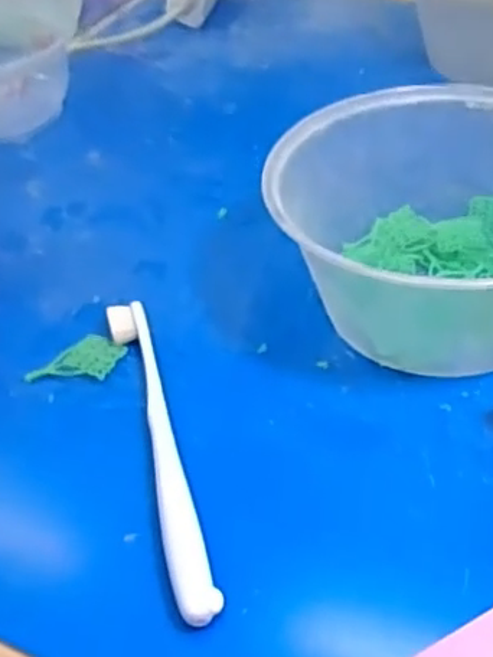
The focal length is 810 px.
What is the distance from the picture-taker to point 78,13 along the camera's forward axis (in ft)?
2.409

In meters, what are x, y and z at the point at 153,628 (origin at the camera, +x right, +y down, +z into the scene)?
(-0.034, 0.111, 0.294)

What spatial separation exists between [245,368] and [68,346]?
93 mm

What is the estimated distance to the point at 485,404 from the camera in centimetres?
36.1

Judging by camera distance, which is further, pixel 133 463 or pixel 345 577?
pixel 133 463

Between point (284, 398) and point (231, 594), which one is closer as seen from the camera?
point (231, 594)

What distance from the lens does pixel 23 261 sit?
0.481 m

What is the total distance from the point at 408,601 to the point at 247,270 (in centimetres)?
21.7

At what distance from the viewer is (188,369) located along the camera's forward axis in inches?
15.29

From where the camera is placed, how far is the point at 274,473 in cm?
34.1

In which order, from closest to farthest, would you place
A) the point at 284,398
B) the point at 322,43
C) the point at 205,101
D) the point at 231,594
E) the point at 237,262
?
1. the point at 231,594
2. the point at 284,398
3. the point at 237,262
4. the point at 205,101
5. the point at 322,43

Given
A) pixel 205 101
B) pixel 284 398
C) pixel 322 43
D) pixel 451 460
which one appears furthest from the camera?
pixel 322 43

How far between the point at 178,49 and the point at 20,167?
0.639 ft

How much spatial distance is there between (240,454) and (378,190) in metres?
0.177

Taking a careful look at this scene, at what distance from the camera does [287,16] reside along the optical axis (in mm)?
704

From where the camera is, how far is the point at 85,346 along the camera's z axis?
1.352ft

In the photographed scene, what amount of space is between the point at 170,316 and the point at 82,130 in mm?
225

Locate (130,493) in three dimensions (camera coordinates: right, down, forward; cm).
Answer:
(-4.9, 7.0, 34.1)

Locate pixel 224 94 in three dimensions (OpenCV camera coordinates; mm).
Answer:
(-16, -172, 611)

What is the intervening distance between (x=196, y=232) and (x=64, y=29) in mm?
332

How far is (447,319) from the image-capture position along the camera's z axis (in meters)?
0.368

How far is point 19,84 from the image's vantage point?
590mm

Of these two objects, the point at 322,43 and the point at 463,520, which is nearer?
the point at 463,520
